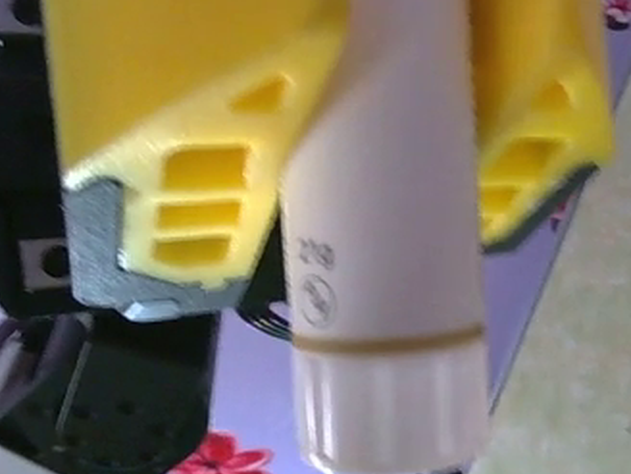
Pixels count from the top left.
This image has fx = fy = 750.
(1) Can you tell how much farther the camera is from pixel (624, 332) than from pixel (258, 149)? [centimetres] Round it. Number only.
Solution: 44
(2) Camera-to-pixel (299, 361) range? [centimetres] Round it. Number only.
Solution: 9
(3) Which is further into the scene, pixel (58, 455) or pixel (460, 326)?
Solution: pixel (58, 455)
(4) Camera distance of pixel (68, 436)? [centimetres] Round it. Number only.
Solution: 25
